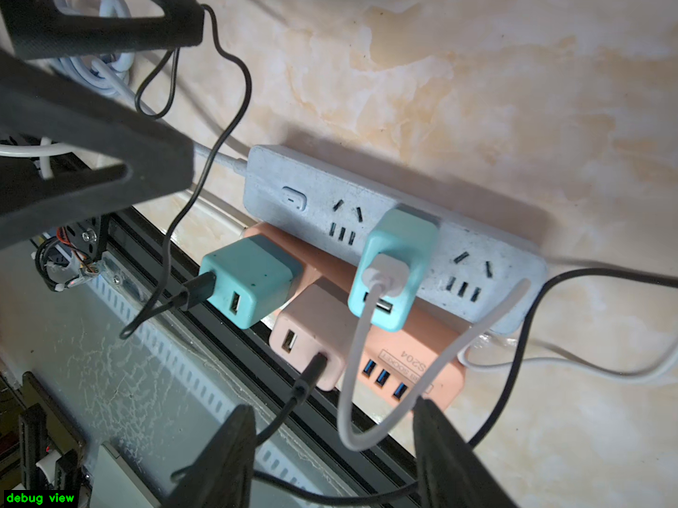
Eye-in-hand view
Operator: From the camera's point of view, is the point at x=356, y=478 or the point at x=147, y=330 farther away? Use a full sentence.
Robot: Of the two, the point at x=147, y=330 and the point at x=356, y=478, the farther is the point at x=147, y=330.
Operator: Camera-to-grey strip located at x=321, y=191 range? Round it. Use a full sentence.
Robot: From the viewpoint of this photo, the grey strip located at x=321, y=191 is 7 inches away.
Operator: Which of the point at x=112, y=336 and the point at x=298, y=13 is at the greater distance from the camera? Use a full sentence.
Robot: Of the point at x=112, y=336 and the point at x=298, y=13, the one farther from the camera is the point at x=112, y=336.
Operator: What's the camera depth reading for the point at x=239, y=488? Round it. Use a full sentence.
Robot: The point at x=239, y=488 has a depth from the camera of 3 inches.
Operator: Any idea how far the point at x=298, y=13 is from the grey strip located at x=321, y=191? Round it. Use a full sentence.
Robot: The real-world distance between the point at x=298, y=13 and the grey strip located at x=321, y=191 is approximately 4 inches.
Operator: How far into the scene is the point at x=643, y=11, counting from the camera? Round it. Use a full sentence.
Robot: The point at x=643, y=11 has a depth from the camera of 5 inches.
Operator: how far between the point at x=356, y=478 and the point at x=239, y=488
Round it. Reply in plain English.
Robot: Straight-line distance, the point at x=356, y=478 to the point at x=239, y=488: 9 inches.
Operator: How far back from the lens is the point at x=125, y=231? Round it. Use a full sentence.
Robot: The point at x=125, y=231 appears at a camera distance of 13 inches.
